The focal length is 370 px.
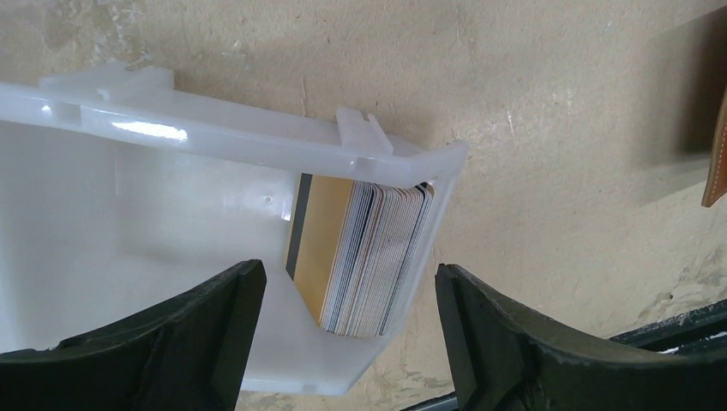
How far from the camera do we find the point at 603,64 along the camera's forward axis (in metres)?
0.196

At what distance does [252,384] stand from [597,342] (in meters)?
0.146

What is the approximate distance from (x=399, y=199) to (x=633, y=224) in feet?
0.619

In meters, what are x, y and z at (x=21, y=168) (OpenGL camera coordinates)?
(-0.180, 0.021, -0.189)

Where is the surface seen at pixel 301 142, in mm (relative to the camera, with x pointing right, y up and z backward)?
(-23, 22, -122)

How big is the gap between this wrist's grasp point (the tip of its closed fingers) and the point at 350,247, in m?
0.021

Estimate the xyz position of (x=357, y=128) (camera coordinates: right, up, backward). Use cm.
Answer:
(-0.5, 3.7, -17.1)

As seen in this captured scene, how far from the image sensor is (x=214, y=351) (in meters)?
0.100

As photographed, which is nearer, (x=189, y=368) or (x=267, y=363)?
(x=189, y=368)

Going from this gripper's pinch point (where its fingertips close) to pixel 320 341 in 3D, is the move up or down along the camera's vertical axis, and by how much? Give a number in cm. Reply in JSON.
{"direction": "down", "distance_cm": 4.3}

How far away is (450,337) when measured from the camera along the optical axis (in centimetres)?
12.5

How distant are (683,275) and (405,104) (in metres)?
0.254

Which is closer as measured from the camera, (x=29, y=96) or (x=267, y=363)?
(x=29, y=96)

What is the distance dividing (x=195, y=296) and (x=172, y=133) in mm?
51

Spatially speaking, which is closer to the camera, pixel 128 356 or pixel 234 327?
pixel 128 356

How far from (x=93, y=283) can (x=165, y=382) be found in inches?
7.74

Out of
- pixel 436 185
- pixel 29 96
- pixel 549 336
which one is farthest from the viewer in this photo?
pixel 436 185

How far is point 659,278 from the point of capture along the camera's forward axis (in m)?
0.273

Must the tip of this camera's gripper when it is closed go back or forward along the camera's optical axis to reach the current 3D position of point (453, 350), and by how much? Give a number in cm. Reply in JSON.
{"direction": "back", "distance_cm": 2.7}

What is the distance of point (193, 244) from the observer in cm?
21.8

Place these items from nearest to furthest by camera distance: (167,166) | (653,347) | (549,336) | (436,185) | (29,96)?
1. (549,336)
2. (29,96)
3. (436,185)
4. (167,166)
5. (653,347)

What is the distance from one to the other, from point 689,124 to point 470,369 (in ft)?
0.725

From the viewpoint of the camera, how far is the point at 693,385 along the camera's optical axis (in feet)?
0.124

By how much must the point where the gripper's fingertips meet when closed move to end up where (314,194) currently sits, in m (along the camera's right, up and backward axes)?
(-0.021, 0.032, -0.043)

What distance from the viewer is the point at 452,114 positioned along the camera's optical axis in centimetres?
20.0

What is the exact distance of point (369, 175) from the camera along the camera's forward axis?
0.127 metres

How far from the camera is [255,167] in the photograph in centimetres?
20.0
